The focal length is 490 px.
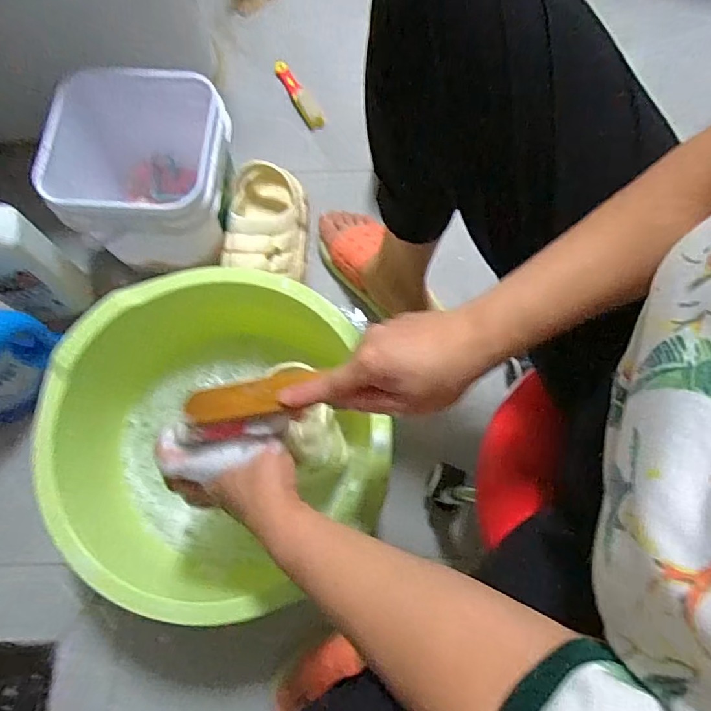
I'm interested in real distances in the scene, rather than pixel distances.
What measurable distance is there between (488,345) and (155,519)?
0.497 metres

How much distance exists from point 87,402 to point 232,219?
1.005 feet

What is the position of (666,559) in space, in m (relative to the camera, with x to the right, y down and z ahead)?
(0.119, 0.078, 0.188)

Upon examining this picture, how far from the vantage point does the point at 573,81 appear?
1.218 feet

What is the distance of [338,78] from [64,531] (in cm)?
82.1

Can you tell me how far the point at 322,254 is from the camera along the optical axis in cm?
77.4

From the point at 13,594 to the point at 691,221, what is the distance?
2.715ft

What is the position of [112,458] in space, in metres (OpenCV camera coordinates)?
(-0.285, 0.121, 0.578)

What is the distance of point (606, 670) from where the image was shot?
0.209m

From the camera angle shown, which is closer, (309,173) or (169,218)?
(169,218)

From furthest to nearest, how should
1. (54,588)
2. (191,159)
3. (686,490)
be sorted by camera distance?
(191,159)
(54,588)
(686,490)

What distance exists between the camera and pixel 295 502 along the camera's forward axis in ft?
1.252

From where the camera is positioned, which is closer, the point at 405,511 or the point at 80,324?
the point at 80,324

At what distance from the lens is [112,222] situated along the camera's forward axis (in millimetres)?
606

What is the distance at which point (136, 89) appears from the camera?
2.099 ft

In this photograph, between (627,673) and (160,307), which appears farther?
(160,307)

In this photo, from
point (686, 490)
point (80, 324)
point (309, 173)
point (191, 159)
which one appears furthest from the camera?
point (309, 173)

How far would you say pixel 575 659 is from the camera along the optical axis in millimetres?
223

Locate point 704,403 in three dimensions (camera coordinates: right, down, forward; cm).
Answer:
(14.6, 2.0, 20.6)

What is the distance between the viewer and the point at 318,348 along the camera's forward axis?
69.9cm

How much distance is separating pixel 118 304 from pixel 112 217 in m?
0.114

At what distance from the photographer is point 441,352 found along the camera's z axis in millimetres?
337

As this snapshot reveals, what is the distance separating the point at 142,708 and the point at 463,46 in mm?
776
